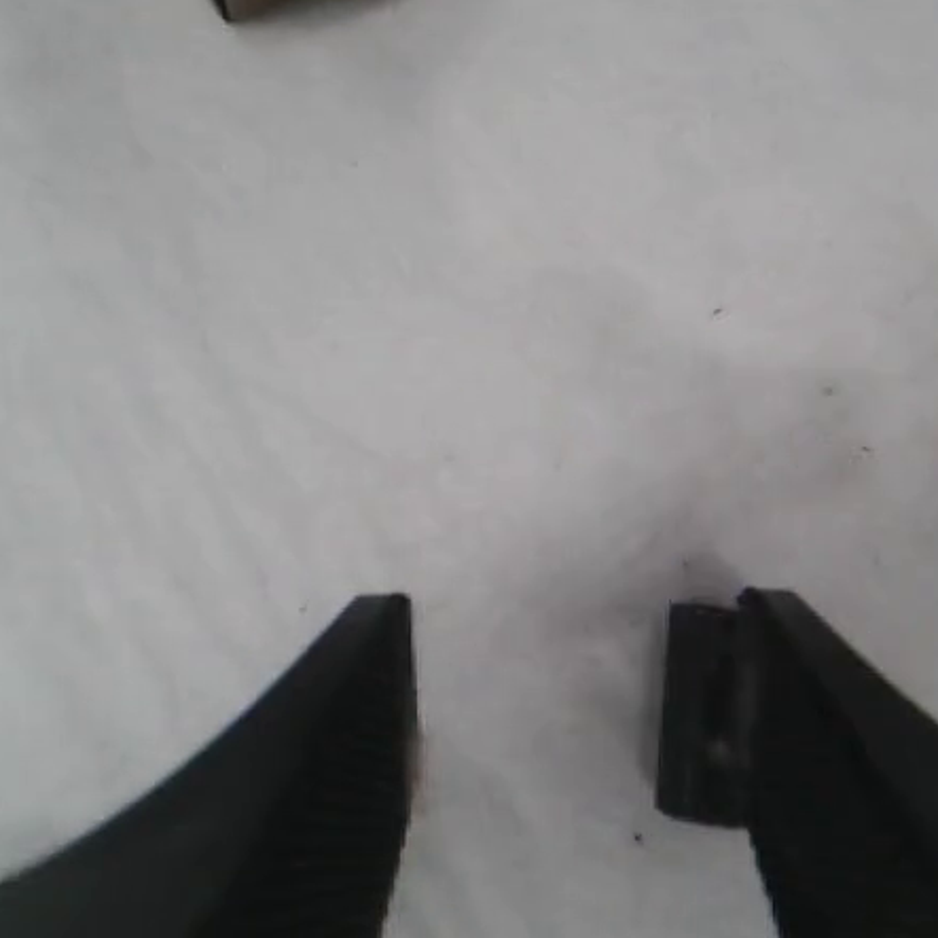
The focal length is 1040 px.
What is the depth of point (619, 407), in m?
0.203
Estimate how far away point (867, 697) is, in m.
0.091
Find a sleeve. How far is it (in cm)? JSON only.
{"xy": [699, 701], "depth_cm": 17.8}
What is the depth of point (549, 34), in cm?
21.6
